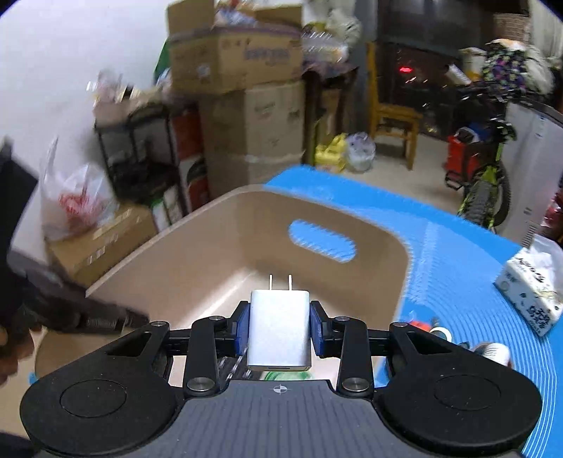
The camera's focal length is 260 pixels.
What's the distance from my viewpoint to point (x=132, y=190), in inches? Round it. Approximately 36in
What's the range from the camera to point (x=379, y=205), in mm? Approximately 486mm
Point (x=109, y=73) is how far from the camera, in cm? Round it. Approximately 66cm
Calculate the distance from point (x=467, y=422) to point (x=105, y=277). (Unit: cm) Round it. Approximately 24cm
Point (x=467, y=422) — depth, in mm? Approximately 35mm
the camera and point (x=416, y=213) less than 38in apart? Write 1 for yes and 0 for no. 1
